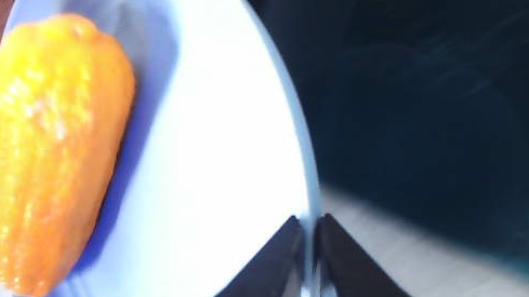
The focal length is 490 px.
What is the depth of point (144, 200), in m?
0.17
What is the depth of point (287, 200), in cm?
13.2
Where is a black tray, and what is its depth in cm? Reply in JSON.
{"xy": [454, 18], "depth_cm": 22.3}
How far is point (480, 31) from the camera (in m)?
0.22
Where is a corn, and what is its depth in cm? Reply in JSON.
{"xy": [63, 83], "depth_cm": 15.6}
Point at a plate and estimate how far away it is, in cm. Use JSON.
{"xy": [216, 167], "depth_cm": 14.8}
